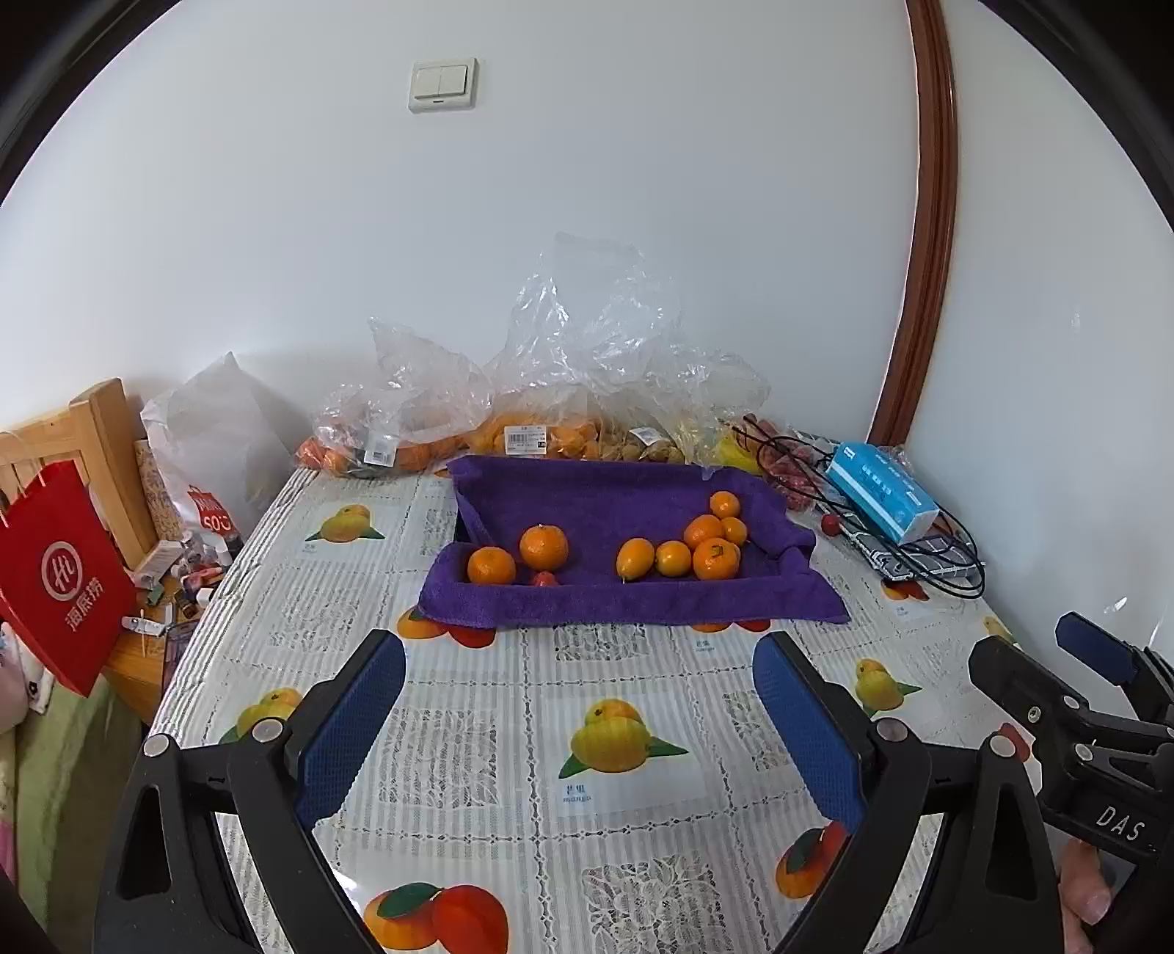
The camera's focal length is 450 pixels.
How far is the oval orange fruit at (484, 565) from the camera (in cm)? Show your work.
True span ≈ 4.0 cm
Edges: (467, 565), (515, 565)
Apparent span = 515 − 467 = 48 px
Depth = focal length × true span / apparent span = 450 × 4.0 / 48 = 37.5 cm
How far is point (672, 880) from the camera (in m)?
0.191
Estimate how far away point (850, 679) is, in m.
0.321
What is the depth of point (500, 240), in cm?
52.2
